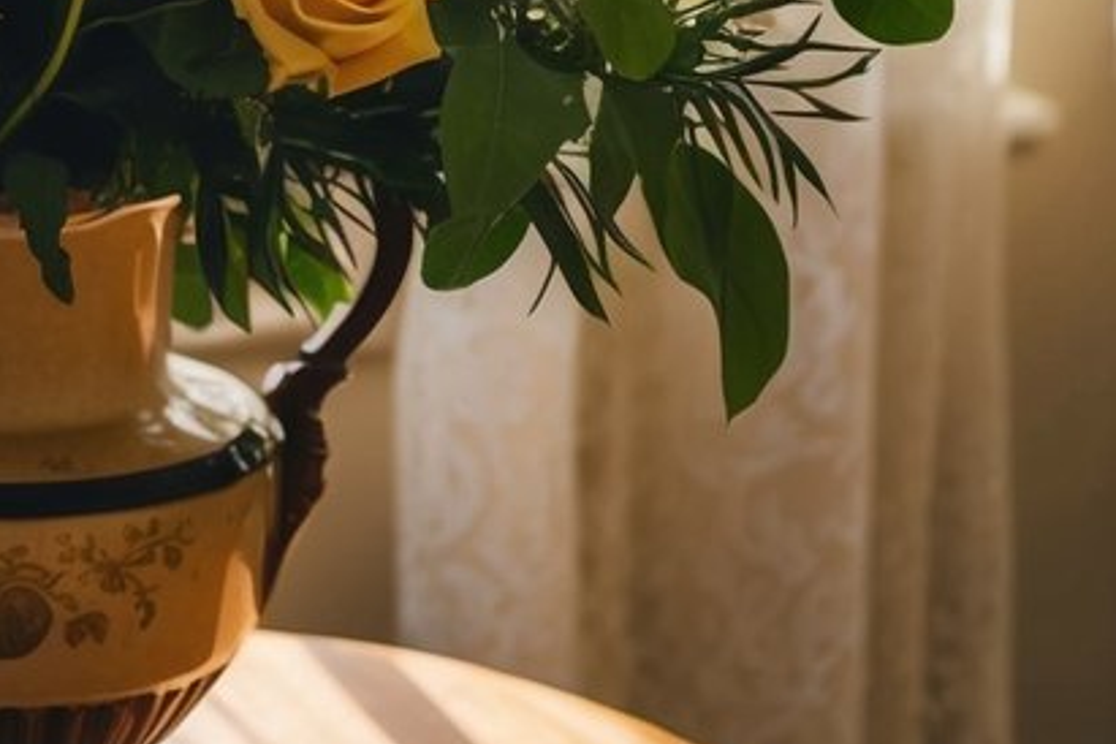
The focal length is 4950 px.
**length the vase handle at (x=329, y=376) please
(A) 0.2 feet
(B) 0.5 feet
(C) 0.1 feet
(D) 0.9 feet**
B

